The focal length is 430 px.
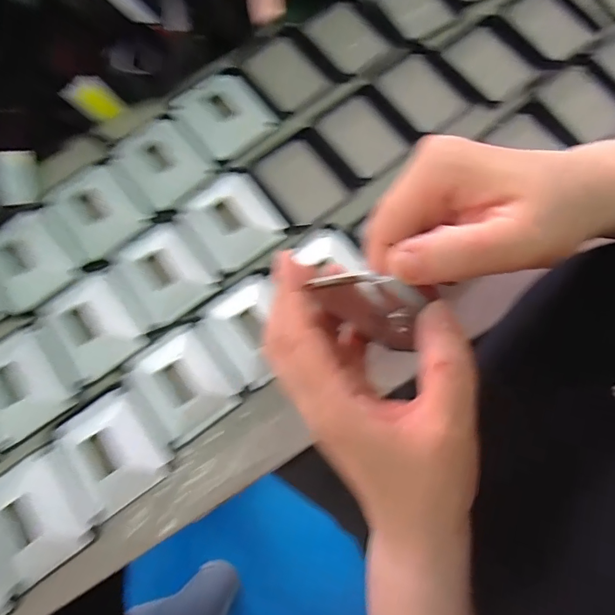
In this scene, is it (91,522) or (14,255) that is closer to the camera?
(91,522)

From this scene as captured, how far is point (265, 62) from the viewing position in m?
0.40

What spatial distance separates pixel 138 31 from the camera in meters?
0.37

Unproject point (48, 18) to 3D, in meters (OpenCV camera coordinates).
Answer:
(-0.212, -0.237, 0.352)

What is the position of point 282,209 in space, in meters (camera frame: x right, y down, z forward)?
(-0.021, -0.086, 0.374)

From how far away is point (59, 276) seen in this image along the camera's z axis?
1.143 feet

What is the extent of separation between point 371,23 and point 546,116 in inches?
7.27

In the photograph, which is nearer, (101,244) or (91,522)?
(91,522)

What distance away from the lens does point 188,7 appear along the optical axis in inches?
14.20

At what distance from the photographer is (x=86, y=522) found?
0.975ft

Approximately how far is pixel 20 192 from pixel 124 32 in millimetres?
163

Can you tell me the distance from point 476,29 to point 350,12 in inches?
4.67

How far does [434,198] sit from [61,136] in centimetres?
35.3

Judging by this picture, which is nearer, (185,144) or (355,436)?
(355,436)

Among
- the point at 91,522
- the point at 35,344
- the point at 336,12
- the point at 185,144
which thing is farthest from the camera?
the point at 336,12

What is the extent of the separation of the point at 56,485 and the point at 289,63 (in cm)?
40.2

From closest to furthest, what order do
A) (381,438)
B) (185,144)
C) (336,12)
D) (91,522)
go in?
(381,438)
(91,522)
(185,144)
(336,12)

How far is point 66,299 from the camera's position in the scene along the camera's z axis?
1.128 feet

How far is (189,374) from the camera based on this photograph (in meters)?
0.32

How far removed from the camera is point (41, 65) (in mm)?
363

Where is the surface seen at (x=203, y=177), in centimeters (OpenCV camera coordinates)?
(-8.9, -11.1, 36.7)

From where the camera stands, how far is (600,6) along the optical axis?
413 millimetres

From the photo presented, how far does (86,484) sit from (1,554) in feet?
0.22
